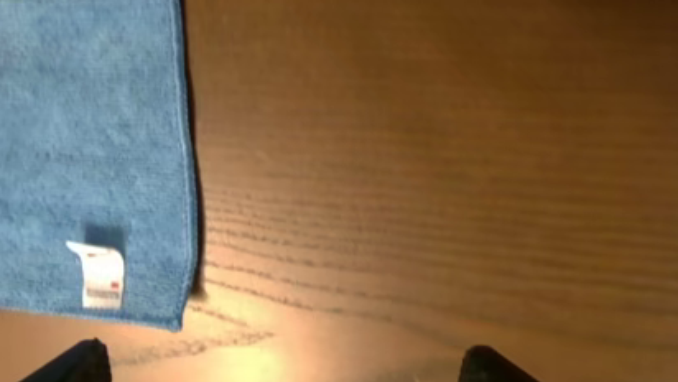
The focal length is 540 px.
Q1. Need depth of the point at (x=81, y=53) from the camera. Report lengths in metres. Round it. Just the number.
A1. 0.21

Q2. If I'm looking through this camera, how far away is the point at (x=589, y=279)? Report lengths in metres. Round it. Just the number.
A2. 0.22

Q3. Depth of the point at (x=244, y=79) from the viewer? Report lengths in metres. Round it. Just the number.
A3. 0.21

Q4. Estimate how far from the lens the point at (x=532, y=287) is. Report lengths in metres. Round it. Just the number.
A4. 0.22

Q5. Can you tell how far the point at (x=303, y=348) is from the camera? Report lengths in metres. Round it. Just the number.
A5. 0.23

Q6. How far from the point at (x=589, y=279) is the point at (x=303, y=348)? Report lengths in metres. Round it. Just the number.
A6. 0.12

Q7. Ranking the point at (x=270, y=330) and the point at (x=520, y=66) by distance from the camera, which comes out farther?
A7. point at (x=270, y=330)

